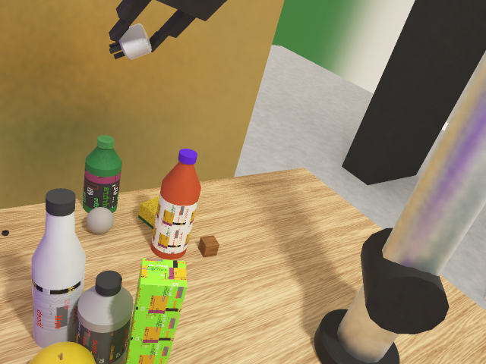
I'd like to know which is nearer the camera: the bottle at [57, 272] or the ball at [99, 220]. The bottle.
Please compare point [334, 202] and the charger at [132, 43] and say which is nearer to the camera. The charger at [132, 43].
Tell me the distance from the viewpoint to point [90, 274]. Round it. 25 inches.
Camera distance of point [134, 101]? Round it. 43 inches.
